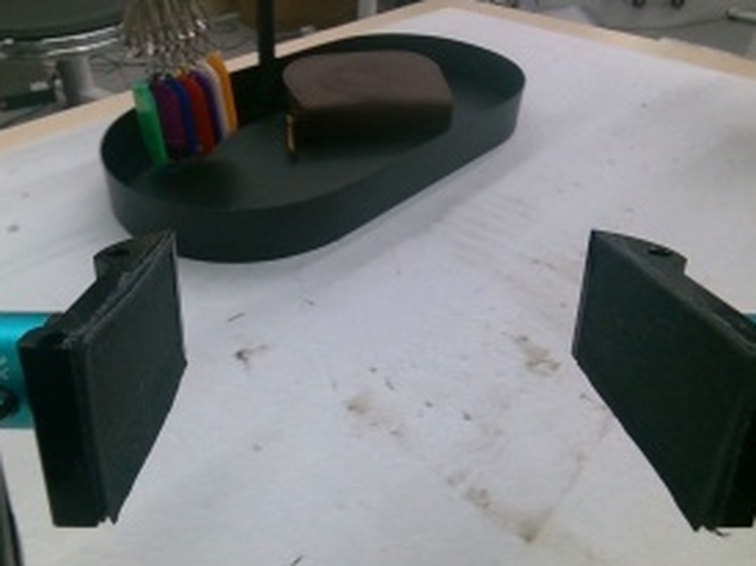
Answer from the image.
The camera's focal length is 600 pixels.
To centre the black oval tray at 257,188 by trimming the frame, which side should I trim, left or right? Right
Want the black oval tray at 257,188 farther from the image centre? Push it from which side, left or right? Right
